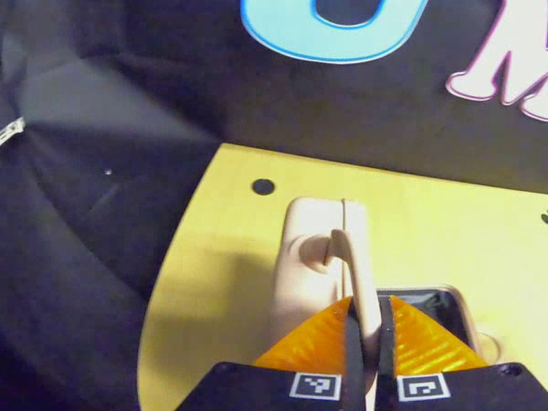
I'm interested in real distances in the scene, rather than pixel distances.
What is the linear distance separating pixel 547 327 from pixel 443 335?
64.3 centimetres

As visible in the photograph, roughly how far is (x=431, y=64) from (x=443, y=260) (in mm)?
465

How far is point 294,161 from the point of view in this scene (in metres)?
0.77

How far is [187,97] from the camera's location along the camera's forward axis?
0.59 meters

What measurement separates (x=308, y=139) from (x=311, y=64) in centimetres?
23.7

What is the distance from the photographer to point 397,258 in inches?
22.25

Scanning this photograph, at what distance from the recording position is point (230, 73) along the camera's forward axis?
51.3 cm

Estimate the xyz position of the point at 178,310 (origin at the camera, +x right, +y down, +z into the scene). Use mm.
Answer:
(-183, 208, 472)

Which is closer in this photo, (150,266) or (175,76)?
(175,76)

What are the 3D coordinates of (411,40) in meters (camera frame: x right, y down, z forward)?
(0.209, -0.313, 0.382)

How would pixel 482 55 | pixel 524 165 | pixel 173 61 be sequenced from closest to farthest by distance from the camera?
pixel 482 55
pixel 173 61
pixel 524 165

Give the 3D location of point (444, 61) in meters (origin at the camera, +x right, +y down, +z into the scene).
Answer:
(0.286, -0.293, 0.403)

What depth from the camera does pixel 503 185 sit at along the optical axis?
2.218 ft

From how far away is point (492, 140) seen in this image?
541 millimetres

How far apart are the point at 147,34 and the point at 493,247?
940 millimetres

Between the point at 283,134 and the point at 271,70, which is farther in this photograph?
the point at 283,134

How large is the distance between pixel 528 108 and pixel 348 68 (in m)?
0.43

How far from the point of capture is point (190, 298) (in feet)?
1.62

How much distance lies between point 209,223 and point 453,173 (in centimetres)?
62.8

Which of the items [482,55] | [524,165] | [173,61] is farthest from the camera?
[524,165]

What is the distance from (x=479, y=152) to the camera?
1.912 feet

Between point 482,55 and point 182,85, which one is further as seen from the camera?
point 182,85

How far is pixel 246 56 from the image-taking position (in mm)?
467
